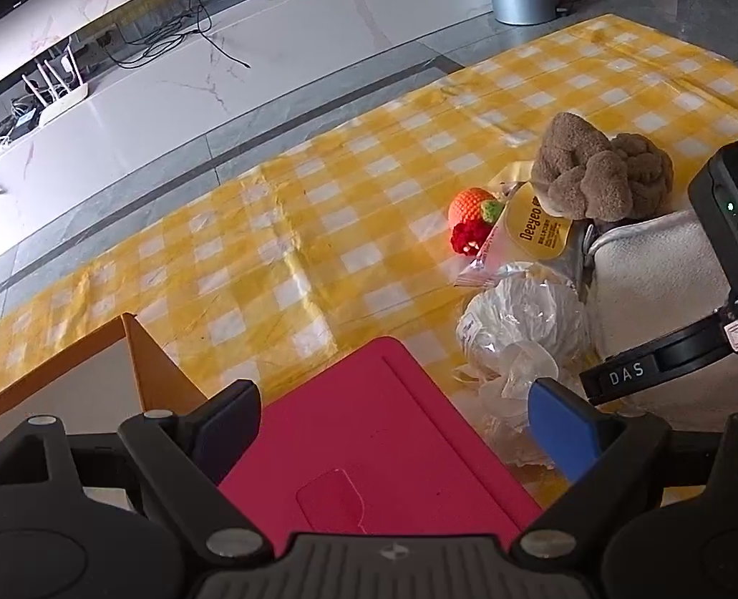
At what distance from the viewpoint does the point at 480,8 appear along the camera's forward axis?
1691 millimetres

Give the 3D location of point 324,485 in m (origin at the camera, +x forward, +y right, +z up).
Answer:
(0.193, -0.017, -0.070)

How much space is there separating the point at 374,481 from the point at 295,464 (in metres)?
0.033

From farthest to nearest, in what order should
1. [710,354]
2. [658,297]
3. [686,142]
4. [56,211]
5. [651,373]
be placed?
[56,211] → [686,142] → [658,297] → [651,373] → [710,354]

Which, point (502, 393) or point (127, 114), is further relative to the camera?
point (127, 114)

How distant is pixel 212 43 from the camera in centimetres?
146.1

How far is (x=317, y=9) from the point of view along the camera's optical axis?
4.964 ft

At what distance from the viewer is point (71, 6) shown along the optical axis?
138.7 centimetres

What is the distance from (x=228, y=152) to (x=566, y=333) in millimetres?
1387

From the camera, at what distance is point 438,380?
1.120 feet

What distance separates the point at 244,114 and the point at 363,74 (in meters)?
0.409

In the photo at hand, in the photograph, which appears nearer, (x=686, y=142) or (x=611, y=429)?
(x=611, y=429)

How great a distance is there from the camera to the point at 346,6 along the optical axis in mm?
1539

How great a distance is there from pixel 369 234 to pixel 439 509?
0.307 metres

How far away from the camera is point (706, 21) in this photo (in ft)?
4.441

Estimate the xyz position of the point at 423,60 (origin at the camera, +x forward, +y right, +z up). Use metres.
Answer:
(1.565, 0.168, 0.751)

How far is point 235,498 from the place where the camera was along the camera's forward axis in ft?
0.648

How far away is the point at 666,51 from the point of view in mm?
529

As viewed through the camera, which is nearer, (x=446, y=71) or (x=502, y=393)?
(x=502, y=393)

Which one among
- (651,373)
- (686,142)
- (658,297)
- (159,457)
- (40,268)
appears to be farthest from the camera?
(40,268)

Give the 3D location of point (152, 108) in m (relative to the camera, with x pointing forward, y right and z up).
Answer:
(1.514, -0.688, 0.589)

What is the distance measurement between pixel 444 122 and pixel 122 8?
1544 mm

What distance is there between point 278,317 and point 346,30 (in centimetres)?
146.8
